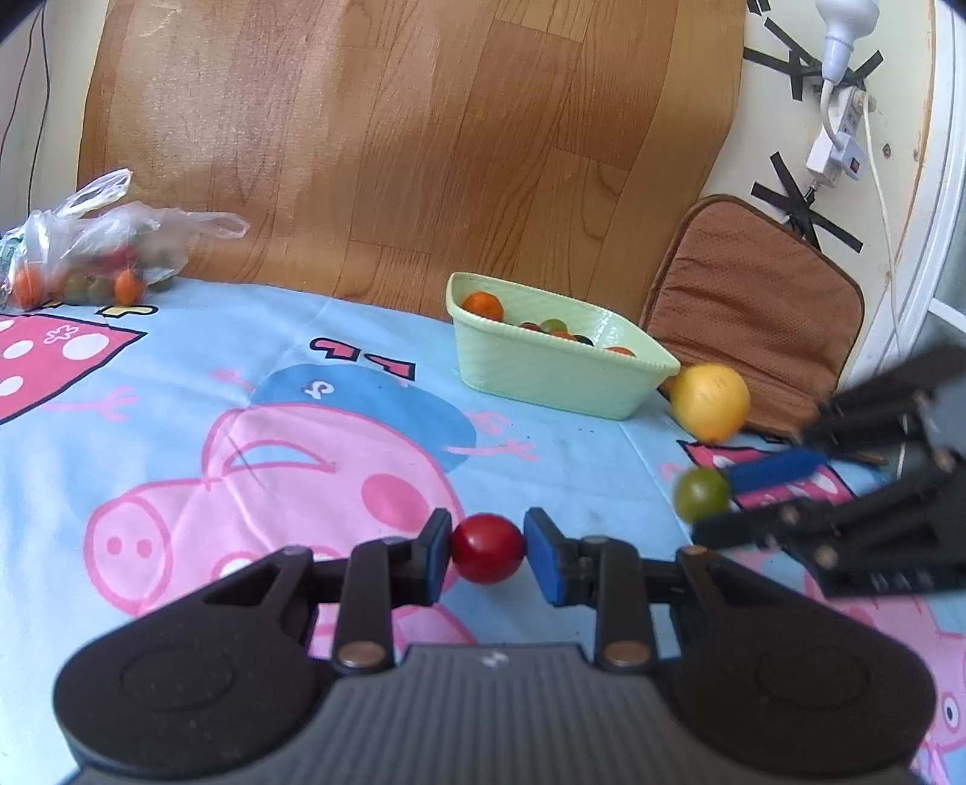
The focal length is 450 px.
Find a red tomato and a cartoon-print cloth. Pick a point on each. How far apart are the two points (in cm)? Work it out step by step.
Red tomato: pixel (488, 543), depth ≈ 13.6 cm
Cartoon-print cloth: pixel (196, 434), depth ≈ 18.4 cm
Gap in the image plane ≈ 14.6 cm
Depth gap = 18.4 - 13.6 = 4.8 cm
Straight-line distance = √(gap in the image plane² + depth gap²) = √(14.6² + 4.8²) = 15.4 cm
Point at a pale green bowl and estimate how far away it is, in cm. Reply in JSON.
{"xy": [508, 361], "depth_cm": 28.4}
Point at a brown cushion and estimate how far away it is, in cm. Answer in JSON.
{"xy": [742, 295], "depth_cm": 47.0}
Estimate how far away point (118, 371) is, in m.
0.202
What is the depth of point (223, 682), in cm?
4.6
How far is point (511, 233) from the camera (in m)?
0.442
